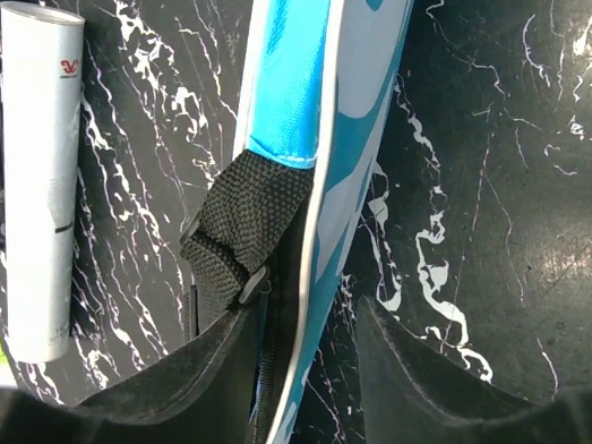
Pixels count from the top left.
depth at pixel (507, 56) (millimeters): 282
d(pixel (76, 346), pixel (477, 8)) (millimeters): 593
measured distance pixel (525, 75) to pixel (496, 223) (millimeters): 90
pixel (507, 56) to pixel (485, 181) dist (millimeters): 75
